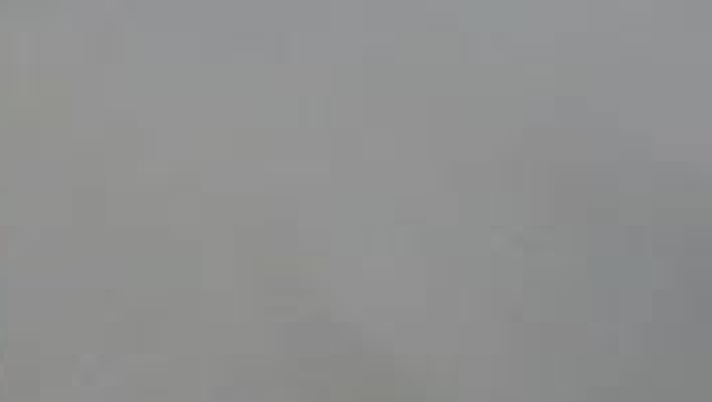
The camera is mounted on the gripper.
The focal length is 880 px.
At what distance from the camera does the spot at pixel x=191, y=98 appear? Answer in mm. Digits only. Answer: 228
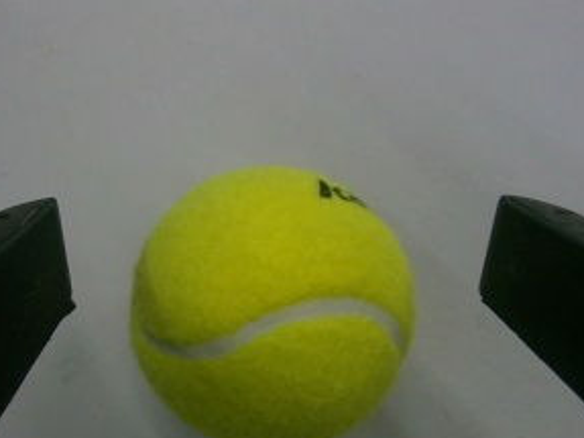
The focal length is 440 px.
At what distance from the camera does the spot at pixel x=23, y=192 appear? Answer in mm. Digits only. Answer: 152
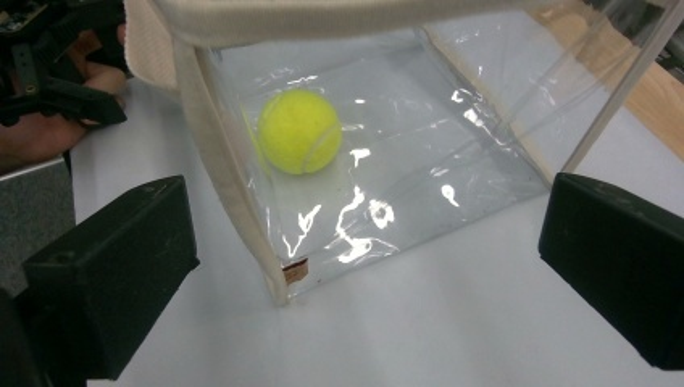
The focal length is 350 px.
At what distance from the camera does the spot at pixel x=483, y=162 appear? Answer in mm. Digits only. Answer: 303
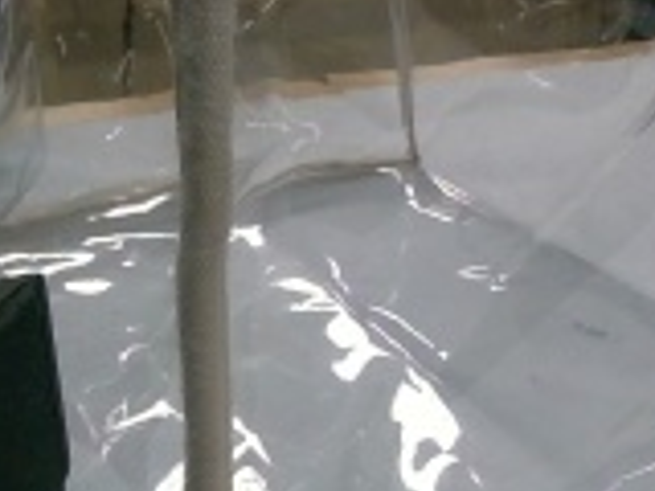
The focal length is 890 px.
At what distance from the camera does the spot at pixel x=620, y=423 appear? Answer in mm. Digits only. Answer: 229
